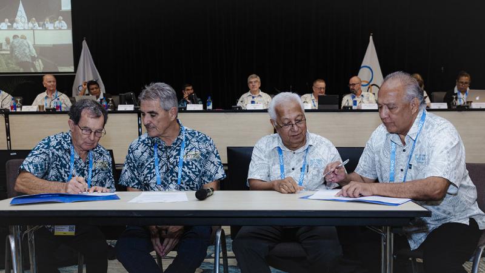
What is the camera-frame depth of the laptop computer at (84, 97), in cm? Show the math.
Edge pixels: (74, 98), (96, 98)
Physical span parallel to the image plane: about 33.1 cm
Span in the image = 96 - 74 = 22 px
Focal length: about 450 px
Depth = focal length * physical span / span in the image = 450 * 33.1 / 22 = 677.0 cm
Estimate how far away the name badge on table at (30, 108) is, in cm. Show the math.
Edge pixels: (21, 108), (38, 108)
Physical span parallel to the image plane: about 22.3 cm
Span in the image = 38 - 21 = 17 px
Depth = focal length * physical span / span in the image = 450 * 22.3 / 17 = 590.3 cm
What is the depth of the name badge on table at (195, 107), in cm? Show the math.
Edge pixels: (186, 107), (203, 107)
Physical span parallel to the image plane: about 22.9 cm
Span in the image = 203 - 186 = 17 px
Depth = focal length * physical span / span in the image = 450 * 22.9 / 17 = 606.2 cm
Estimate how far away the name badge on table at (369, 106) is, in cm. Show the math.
Edge pixels: (361, 106), (377, 106)
Physical span parallel to the image plane: about 21.2 cm
Span in the image = 377 - 361 = 16 px
Depth = focal length * physical span / span in the image = 450 * 21.2 / 16 = 596.2 cm
